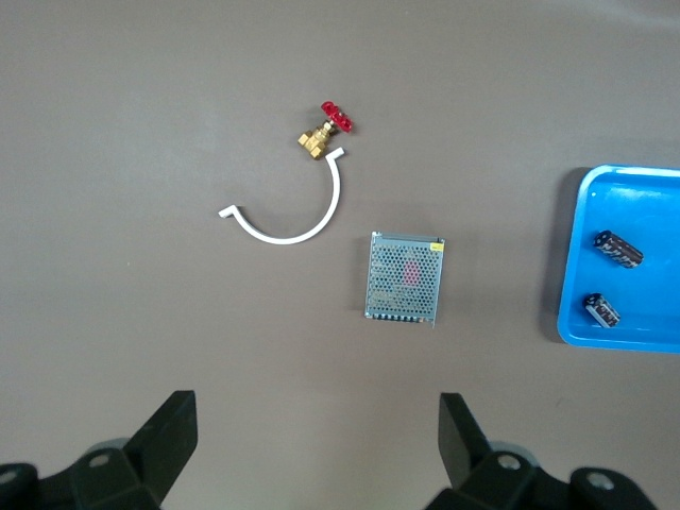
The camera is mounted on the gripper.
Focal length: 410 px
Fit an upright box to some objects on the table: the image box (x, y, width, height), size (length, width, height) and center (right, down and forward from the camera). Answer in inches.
- brass valve: [298, 101, 54, 58], [2.7, 1.8, 1.5], [-0.9, -6.7, 22.5] in

